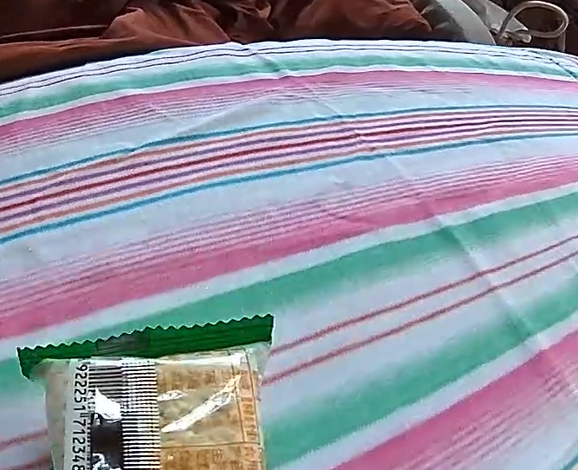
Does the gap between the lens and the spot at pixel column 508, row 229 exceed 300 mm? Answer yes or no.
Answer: No
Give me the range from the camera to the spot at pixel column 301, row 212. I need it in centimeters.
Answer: Approx. 19.8 cm
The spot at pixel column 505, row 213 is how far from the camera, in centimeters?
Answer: Approx. 23.5 cm
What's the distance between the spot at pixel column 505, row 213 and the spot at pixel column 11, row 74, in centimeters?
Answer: Approx. 24.7 cm
